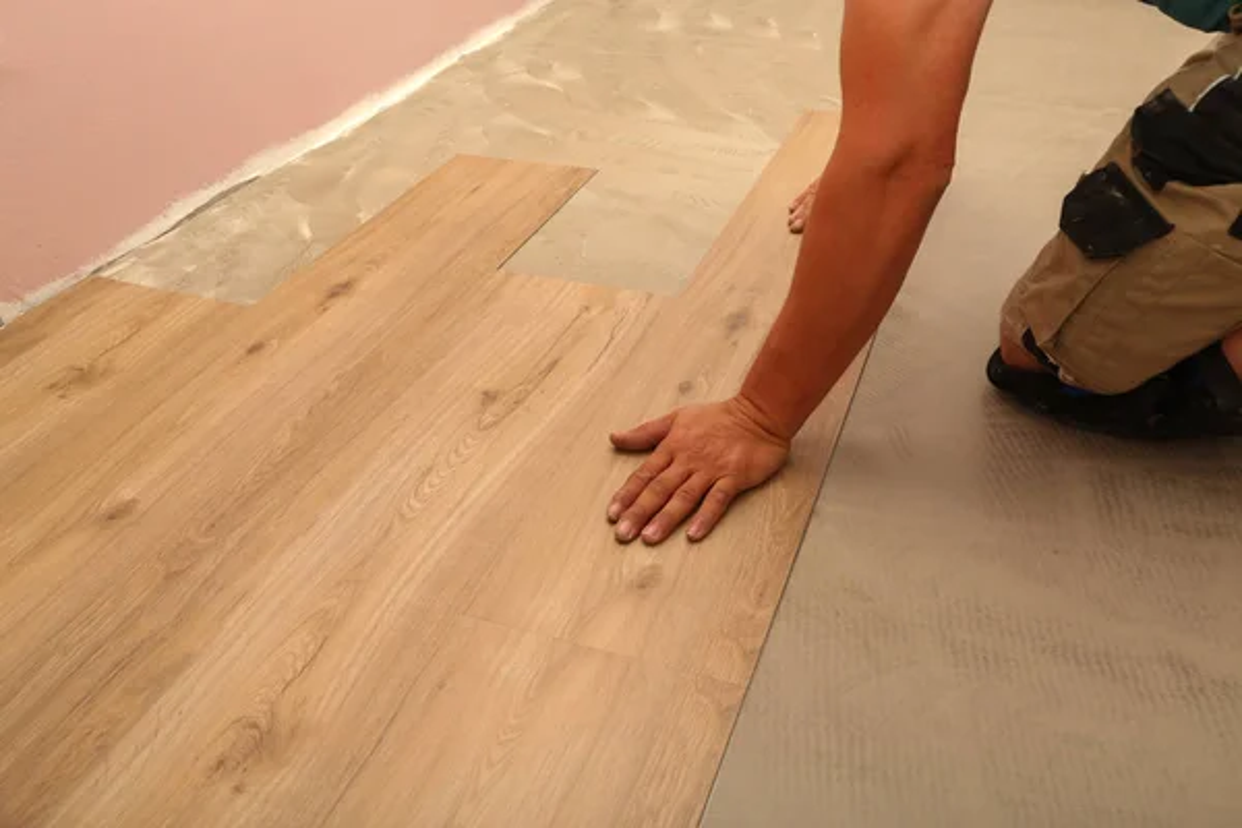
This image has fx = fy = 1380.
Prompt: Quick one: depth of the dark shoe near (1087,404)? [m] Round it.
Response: 1.6 m

